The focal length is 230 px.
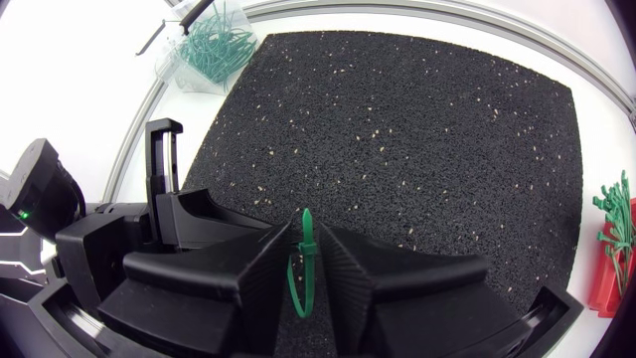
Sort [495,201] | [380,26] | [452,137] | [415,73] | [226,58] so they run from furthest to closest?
1. [226,58]
2. [380,26]
3. [415,73]
4. [452,137]
5. [495,201]

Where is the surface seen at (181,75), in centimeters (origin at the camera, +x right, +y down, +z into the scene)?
(-25.5, -18.5, 37.3)

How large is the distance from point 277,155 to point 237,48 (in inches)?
9.94

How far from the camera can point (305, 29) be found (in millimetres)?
397

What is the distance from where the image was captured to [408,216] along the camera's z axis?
0.213 m

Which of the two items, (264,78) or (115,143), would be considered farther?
(115,143)

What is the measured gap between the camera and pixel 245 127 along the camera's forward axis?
338 mm

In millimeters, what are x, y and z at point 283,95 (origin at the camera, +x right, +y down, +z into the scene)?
(-38, -109, 331)

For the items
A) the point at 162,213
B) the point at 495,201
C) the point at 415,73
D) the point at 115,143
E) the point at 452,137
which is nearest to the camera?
the point at 162,213

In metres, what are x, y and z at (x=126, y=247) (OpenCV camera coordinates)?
(-0.104, 0.045, 0.092)

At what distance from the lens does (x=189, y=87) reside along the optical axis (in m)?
0.433

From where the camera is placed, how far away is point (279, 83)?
0.345 m

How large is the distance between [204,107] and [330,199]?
0.340 m

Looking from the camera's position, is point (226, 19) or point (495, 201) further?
point (226, 19)

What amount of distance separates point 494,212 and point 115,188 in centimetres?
83.4

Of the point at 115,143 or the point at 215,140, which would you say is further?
the point at 115,143

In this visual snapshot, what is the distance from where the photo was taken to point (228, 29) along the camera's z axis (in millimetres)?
356

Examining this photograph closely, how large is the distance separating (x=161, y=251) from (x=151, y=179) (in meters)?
0.043

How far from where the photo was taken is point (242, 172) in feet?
1.017

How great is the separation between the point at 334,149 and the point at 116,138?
2.136 feet

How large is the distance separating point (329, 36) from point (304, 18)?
128 millimetres

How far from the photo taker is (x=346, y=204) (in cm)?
24.2

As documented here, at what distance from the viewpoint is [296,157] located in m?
0.286
